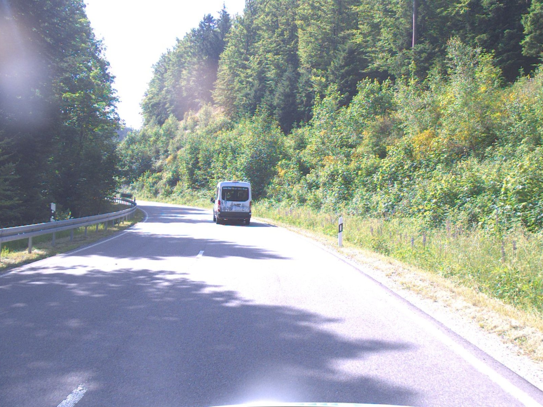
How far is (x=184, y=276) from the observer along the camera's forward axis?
1119 centimetres

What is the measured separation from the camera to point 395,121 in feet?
123

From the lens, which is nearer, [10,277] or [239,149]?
[10,277]

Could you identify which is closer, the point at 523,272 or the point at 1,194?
the point at 523,272

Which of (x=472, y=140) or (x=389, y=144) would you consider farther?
(x=389, y=144)

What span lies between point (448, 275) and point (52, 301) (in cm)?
833

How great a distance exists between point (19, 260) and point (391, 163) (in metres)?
22.4

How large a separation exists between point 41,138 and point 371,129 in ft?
70.9

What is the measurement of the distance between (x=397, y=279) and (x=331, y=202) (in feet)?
83.0

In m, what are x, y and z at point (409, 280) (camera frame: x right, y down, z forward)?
(2.67, 1.42, 10.52)

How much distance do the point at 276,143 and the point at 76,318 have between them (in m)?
54.8

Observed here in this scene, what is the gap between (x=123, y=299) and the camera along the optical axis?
28.5ft

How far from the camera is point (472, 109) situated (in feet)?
85.0

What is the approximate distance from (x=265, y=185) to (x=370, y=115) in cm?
1688

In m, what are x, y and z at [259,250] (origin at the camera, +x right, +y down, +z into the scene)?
(-0.36, 1.38, 17.08)

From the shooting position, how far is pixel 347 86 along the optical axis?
71.8m

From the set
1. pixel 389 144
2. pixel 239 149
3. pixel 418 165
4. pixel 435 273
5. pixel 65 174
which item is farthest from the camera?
pixel 239 149

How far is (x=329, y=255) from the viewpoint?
15.6 metres

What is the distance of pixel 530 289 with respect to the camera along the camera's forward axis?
29.4ft

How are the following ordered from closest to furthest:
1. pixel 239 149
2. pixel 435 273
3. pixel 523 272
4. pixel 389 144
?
pixel 523 272
pixel 435 273
pixel 389 144
pixel 239 149

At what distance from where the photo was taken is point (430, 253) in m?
15.1

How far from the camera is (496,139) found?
26.1 metres

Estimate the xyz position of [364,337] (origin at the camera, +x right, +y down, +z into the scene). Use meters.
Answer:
(1.06, 1.46, 6.23)
